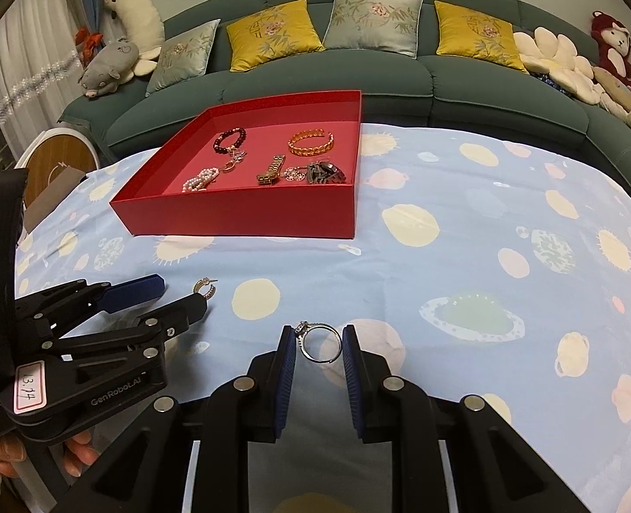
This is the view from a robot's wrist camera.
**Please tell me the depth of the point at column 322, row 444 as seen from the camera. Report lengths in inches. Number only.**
4.4

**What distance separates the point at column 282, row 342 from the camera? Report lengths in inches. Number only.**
4.2

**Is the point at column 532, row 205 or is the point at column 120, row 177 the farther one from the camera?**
point at column 120, row 177

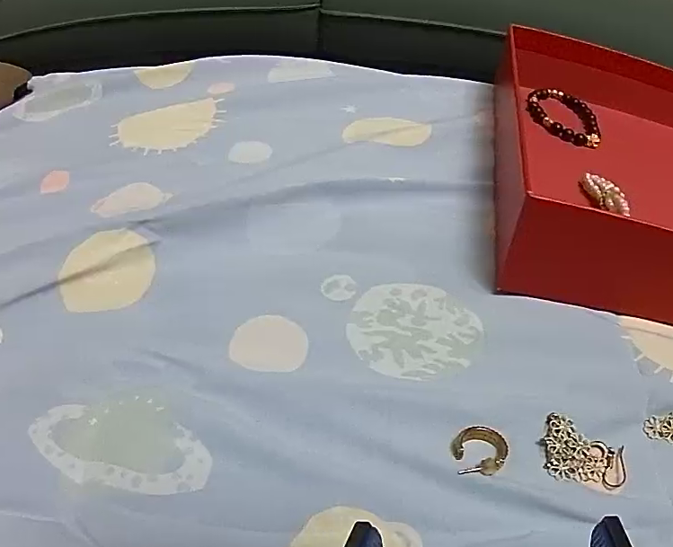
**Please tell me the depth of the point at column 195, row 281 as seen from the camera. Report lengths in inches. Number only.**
9.0

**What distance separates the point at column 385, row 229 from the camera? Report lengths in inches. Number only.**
10.0

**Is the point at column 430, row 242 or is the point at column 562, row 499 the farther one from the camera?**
point at column 430, row 242

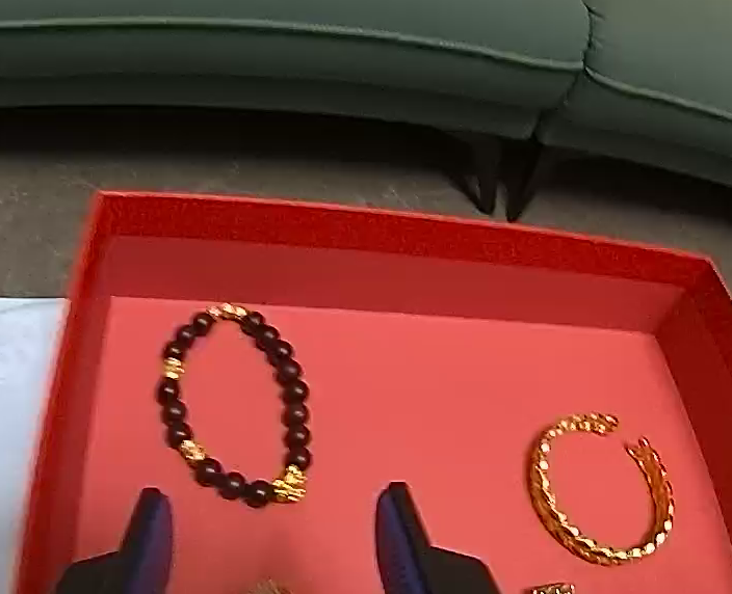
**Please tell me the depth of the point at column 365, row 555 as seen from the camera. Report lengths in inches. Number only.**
7.1

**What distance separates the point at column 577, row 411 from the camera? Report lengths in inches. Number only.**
9.2

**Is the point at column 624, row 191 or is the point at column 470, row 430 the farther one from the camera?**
point at column 624, row 191

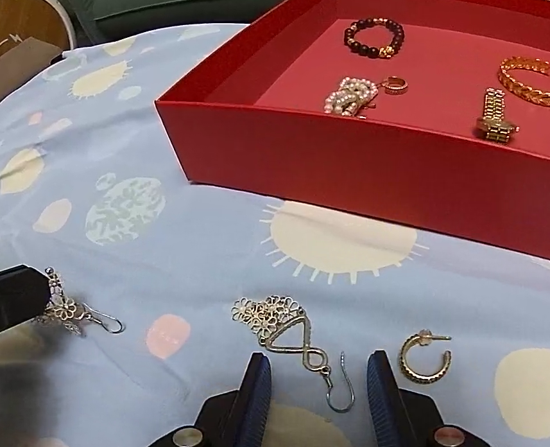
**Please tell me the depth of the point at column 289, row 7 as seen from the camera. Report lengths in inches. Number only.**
9.7

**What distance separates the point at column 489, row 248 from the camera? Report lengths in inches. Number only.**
5.5

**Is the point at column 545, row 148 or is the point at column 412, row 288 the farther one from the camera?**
point at column 545, row 148

